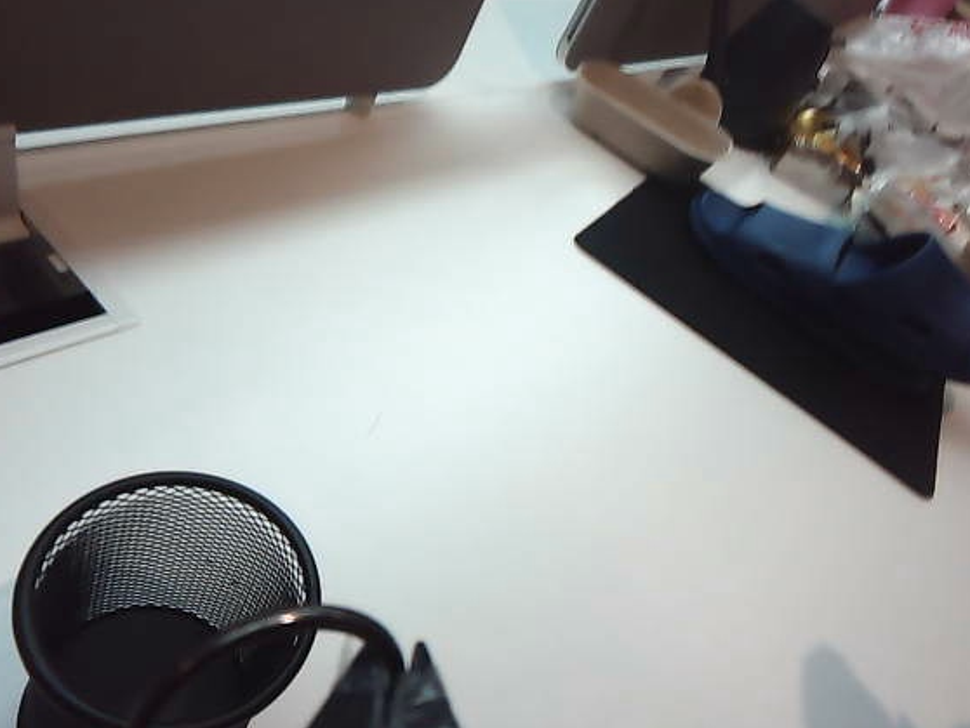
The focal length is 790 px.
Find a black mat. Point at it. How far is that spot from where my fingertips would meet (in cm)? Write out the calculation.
Where the fingertips would meet: pixel (389, 674), depth ≈ 9.5 cm
Black mat: pixel (765, 348), depth ≈ 70.0 cm
Forward = object depth - fingertip depth = 70.0 - 9.5 = 60.5 cm
Right of the fingertips ≈ 27.4 cm
Down from the fingertips ≈ -4.7 cm
Total distance = √(forward² + right² + down²) = √(60.5² + 27.4² + (-4.7)²) = 66.6 cm
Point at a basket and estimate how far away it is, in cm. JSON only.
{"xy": [166, 607], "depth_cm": 33.5}
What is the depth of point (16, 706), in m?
0.296
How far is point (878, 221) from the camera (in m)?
0.933
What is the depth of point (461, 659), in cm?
38.1
